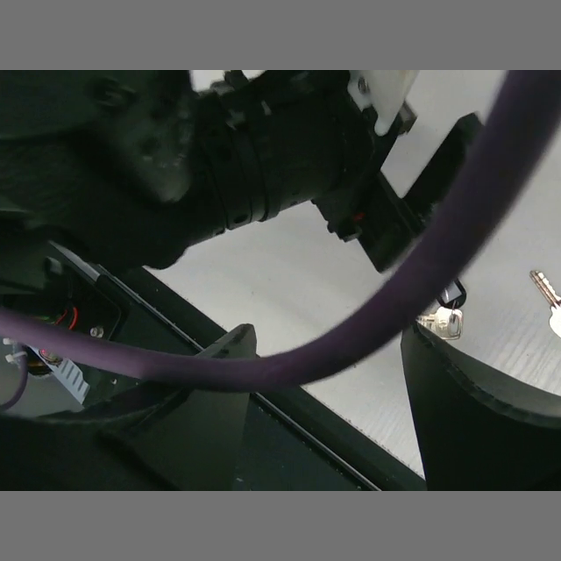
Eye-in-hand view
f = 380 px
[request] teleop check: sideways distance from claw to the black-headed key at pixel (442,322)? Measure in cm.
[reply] Right by 8.6 centimeters.
